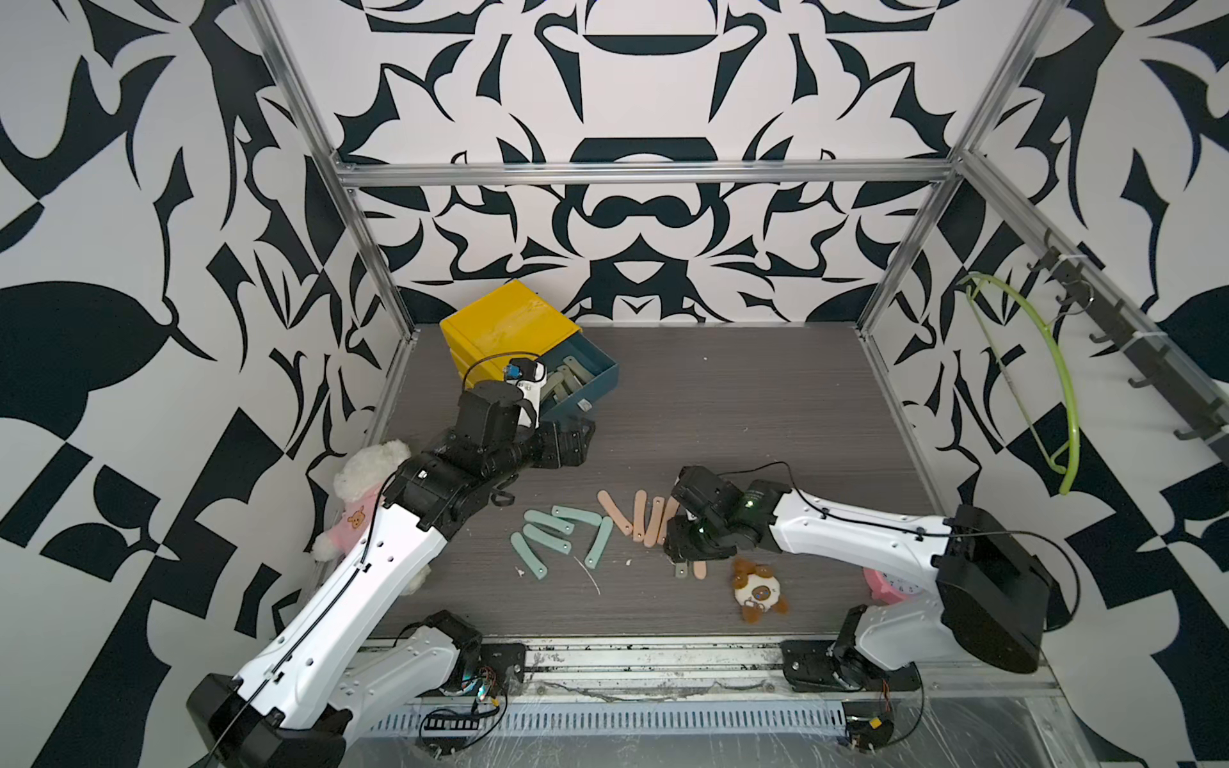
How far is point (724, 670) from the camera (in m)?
0.766
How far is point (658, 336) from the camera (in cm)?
127.0
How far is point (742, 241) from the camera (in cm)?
109.0
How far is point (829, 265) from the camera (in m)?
1.141
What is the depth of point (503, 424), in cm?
53.8
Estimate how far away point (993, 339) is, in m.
0.849
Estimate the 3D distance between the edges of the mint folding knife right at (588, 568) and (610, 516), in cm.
9.7
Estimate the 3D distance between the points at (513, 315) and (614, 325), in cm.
38.7
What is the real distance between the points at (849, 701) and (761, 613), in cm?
17.9
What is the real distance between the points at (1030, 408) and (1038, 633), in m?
0.461
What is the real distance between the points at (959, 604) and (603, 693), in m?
0.530
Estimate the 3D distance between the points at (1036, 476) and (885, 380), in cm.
44.3
